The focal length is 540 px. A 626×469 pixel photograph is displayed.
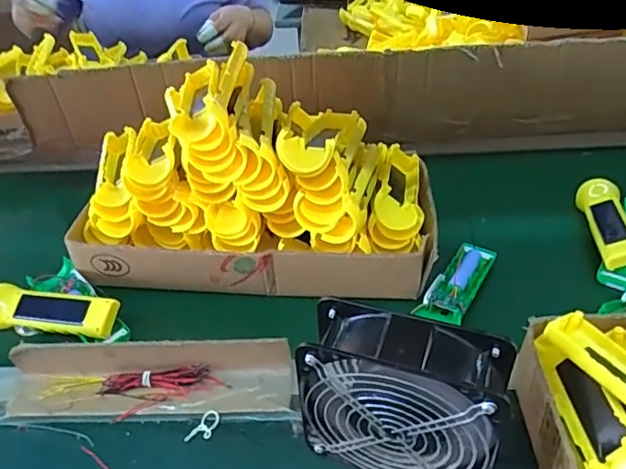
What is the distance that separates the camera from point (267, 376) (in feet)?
1.756

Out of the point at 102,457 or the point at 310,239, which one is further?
the point at 310,239

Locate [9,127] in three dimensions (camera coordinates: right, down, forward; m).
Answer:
(-0.502, -0.177, 0.890)

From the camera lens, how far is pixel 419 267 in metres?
0.597

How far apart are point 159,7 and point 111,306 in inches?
35.12

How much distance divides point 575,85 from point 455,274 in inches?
16.83

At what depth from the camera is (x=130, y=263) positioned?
636mm

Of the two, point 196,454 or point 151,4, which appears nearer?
point 196,454

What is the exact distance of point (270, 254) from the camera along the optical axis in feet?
1.955

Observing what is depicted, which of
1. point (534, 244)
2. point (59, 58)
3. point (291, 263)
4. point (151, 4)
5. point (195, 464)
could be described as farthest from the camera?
point (151, 4)

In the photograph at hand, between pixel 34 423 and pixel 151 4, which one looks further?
pixel 151 4

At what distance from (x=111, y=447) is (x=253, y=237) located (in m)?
0.253

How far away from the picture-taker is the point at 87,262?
2.099 feet

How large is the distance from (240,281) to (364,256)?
5.91 inches

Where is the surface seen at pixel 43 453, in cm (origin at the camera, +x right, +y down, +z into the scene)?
(-24.7, 20.1, 49.2)

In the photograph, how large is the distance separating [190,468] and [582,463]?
12.29 inches

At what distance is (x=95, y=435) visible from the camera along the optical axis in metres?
0.503

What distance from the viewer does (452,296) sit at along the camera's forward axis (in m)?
0.590

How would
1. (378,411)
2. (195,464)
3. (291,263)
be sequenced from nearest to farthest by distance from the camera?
(378,411)
(195,464)
(291,263)

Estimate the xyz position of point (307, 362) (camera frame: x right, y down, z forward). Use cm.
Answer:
(-0.4, 9.2, 38.6)

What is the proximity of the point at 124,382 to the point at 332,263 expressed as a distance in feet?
0.802

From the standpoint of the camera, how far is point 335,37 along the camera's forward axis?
135.8 cm

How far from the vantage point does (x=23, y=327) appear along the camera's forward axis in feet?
2.026
